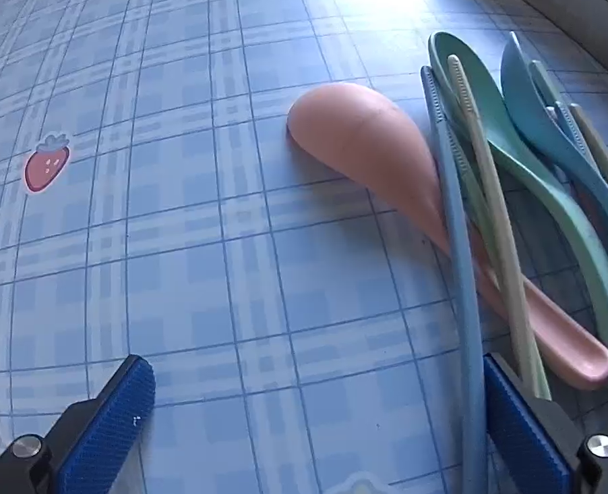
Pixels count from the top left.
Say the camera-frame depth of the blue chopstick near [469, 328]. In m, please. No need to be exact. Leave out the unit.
0.11
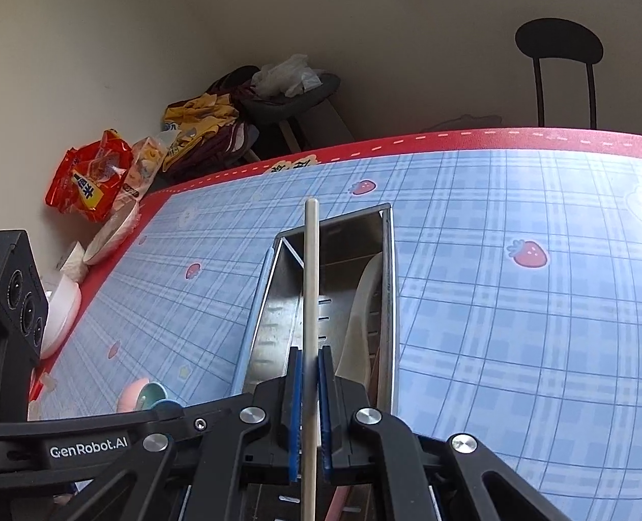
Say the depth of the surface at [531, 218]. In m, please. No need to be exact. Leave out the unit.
0.20
